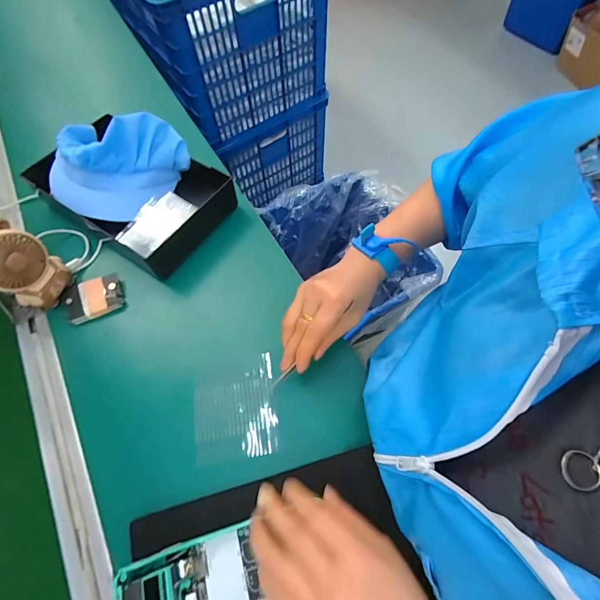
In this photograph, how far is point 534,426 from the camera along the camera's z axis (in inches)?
8.59

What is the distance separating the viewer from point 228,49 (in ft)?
2.964

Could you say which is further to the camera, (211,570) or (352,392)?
(352,392)

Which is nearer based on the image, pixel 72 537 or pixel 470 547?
pixel 470 547

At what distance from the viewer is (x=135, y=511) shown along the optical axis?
362 mm

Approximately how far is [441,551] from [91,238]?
0.544 metres

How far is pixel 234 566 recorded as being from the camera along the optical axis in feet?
1.067

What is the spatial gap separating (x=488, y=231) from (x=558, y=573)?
0.687 ft

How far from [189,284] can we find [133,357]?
120 millimetres

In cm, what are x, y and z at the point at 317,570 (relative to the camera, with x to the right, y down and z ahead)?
(1.2, 18.9, 25.5)

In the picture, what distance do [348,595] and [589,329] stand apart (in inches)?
8.83

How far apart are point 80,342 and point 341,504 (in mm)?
356

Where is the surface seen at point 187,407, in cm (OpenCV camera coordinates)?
(-12.8, 12.1, 40.7)

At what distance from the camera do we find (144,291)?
18.63 inches

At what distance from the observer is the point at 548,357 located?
17.4 centimetres

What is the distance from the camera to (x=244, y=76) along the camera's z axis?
99.9 cm

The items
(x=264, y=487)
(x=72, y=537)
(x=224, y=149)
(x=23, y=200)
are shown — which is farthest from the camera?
(x=224, y=149)

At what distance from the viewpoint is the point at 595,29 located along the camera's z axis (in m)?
1.630

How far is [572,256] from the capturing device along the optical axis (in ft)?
0.576

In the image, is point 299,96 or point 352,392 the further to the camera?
point 299,96

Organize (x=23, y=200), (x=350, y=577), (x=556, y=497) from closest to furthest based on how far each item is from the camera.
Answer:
(x=556, y=497)
(x=350, y=577)
(x=23, y=200)

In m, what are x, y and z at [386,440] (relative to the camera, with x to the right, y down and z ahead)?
(0.075, 0.120, 0.307)

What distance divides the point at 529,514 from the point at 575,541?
0.022m
